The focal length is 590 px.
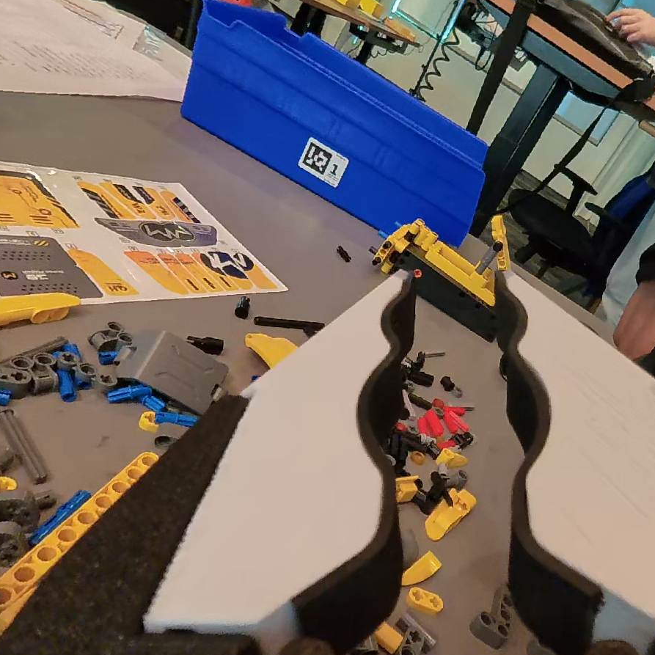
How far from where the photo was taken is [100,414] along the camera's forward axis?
257 millimetres

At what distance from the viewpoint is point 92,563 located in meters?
0.077

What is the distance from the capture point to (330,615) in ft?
0.226

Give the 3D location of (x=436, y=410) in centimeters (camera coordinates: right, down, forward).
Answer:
(7.1, 5.2, 35.1)

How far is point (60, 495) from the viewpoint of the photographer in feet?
0.725

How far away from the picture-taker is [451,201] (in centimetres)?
54.0

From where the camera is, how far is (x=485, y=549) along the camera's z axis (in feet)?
0.897

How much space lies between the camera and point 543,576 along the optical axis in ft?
0.215

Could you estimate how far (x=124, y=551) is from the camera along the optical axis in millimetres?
77

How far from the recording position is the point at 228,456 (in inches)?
3.47
